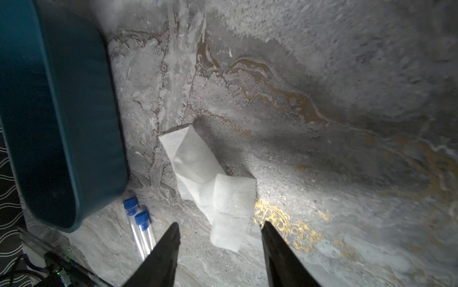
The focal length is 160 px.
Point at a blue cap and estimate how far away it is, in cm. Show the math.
Pixel: (142, 217)
Edges: (140, 212), (144, 230)
Span in the image = √((144 − 140)² + (230 − 212)²) = 18 px
True span ≈ 2.4 cm
Depth = focal length × true span ÷ span in the image = 160 × 2.4 ÷ 18 = 21.3 cm
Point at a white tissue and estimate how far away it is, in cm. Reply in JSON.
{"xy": [226, 209], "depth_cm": 14.3}
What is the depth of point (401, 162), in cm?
10.3
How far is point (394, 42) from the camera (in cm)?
9.6
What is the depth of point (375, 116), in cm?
10.5
